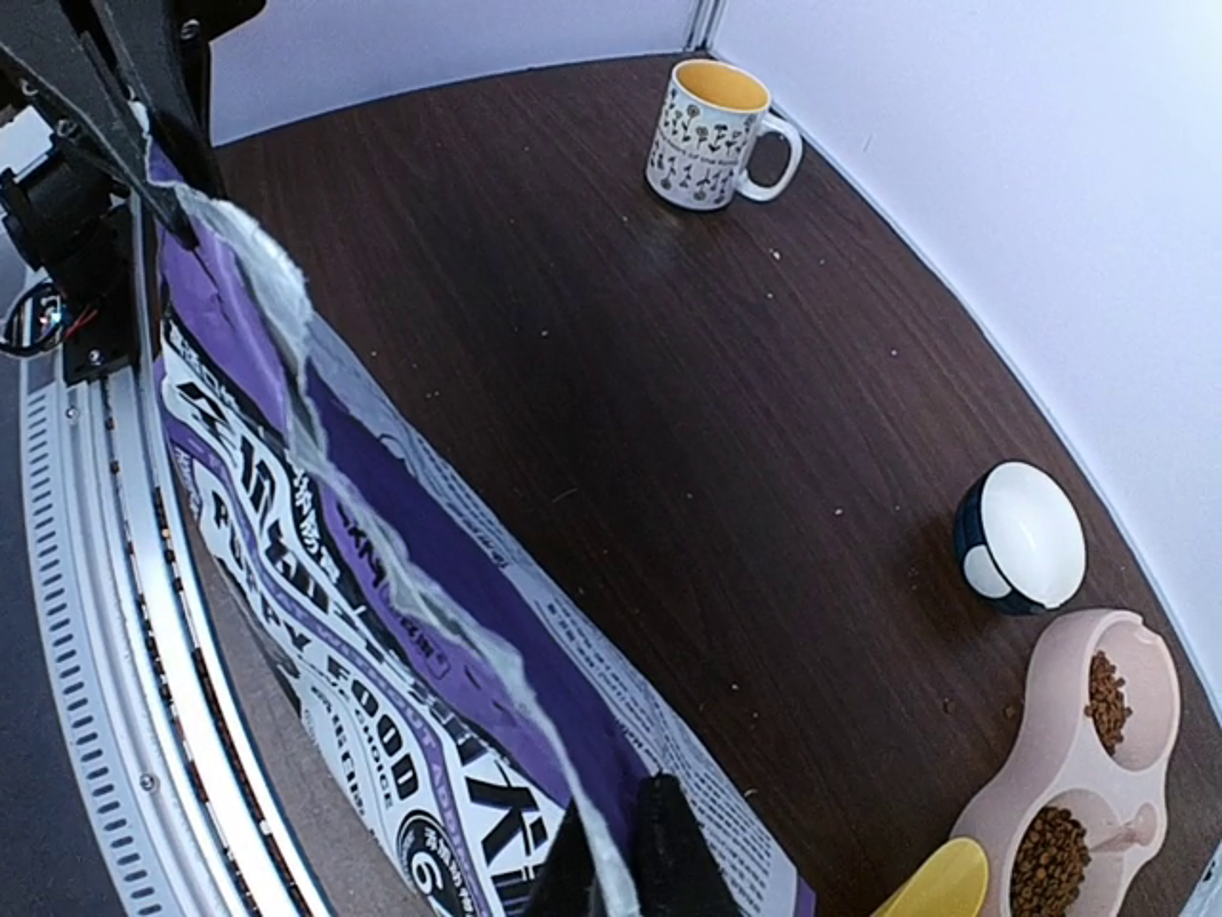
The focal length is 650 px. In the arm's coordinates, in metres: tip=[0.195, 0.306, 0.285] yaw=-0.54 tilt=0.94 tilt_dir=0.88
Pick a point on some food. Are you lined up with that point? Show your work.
Food: at (1054, 858)
Going straight down, the gripper lands at: (533, 791)
Error right in the image ≈ 0.340 m
Error up in the image ≈ -0.087 m
Image right, in the arm's axes = (cos(yaw), sin(yaw)) = (cos(-0.54), sin(-0.54)) = (0.858, -0.514)
Image up, in the arm's axes = (-sin(yaw), cos(yaw)) = (0.514, 0.858)
Move = error right · image right + error up · image up = 0.340 · (0.858, -0.514) + (-0.087) · (0.514, 0.858) = (0.247, -0.249) m
New position = tip + move = (0.195, 0.306) + (0.247, -0.249) = (0.442, 0.057) m
Length of the move = √(0.247² + (-0.249)²) = 0.351 m
Lined up (within 0.02 m)? 0.351 ≥ 0.02, so no
